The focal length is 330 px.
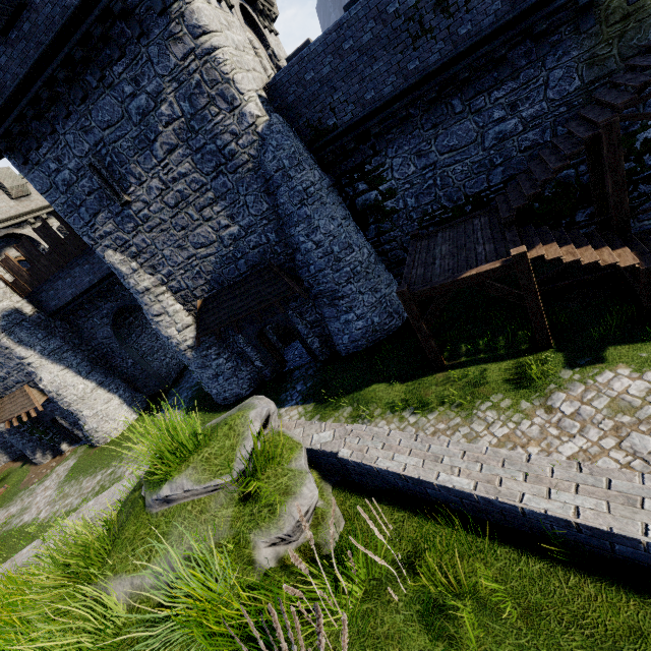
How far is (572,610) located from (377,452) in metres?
2.00

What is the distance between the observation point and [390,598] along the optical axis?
2.77 m

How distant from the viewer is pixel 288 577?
3307 millimetres

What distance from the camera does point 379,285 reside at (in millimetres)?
13148

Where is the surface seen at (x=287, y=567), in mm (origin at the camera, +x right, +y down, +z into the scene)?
(-413, 2614, 3521)

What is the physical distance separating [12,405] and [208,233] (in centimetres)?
2025

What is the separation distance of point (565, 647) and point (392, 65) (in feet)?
42.3

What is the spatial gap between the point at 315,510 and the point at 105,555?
266 cm

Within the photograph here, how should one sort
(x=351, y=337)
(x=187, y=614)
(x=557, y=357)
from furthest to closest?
(x=351, y=337) > (x=557, y=357) > (x=187, y=614)

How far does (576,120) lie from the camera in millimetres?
8703

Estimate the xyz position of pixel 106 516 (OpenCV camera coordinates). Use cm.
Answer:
(-383, 333, 569)

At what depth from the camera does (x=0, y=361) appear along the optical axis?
1997cm

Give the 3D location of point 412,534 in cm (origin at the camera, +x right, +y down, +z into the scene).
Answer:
(87, 208, 324)

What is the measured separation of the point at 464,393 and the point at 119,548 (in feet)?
28.6

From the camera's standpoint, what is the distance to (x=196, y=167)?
38.7 ft

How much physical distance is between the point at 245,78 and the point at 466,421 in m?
12.4

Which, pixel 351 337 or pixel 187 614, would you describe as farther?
pixel 351 337

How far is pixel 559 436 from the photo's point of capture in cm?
727

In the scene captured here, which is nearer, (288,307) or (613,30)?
(613,30)

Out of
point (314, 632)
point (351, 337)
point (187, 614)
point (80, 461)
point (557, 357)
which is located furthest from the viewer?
point (80, 461)

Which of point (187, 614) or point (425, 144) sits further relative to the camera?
point (425, 144)

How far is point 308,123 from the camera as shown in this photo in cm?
1174

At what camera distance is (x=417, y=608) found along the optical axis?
2607mm
